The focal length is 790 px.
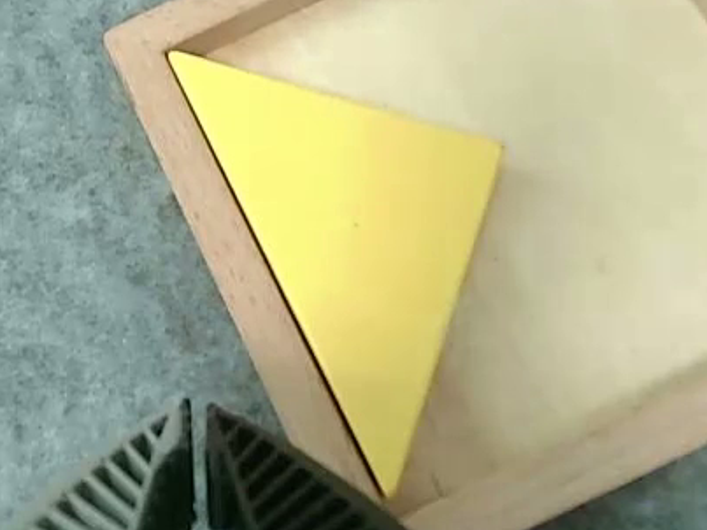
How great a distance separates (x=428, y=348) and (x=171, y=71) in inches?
2.82

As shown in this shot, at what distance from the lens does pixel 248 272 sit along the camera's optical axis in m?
0.140

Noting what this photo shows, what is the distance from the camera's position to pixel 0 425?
0.136 metres

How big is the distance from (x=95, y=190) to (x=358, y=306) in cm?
5.5

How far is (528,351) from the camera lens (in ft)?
0.455

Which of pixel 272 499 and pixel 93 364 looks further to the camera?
pixel 93 364

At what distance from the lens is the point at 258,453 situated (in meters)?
0.111

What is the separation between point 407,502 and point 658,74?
8.9cm

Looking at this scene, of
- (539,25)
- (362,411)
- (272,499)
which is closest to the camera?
(272,499)

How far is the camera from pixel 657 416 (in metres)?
0.133

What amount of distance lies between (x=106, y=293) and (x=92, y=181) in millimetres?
23

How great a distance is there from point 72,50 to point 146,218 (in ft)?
0.128

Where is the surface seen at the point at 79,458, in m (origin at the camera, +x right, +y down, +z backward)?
(-0.048, 0.034, -0.133)

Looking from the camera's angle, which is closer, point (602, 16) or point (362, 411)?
point (362, 411)

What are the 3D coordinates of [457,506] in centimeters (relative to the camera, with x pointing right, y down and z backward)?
(1.7, 3.9, -12.8)

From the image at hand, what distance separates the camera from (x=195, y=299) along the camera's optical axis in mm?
142

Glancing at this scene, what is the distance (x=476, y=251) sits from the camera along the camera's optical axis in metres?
0.144

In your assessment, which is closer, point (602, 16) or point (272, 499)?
point (272, 499)

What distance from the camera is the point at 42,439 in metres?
0.135

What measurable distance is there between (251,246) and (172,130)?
0.090 feet

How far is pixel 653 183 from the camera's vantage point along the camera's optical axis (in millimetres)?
147

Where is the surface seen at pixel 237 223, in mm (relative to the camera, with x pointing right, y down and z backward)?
(-21, -8, -143)

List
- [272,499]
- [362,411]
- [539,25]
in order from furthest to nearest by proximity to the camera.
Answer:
[539,25]
[362,411]
[272,499]
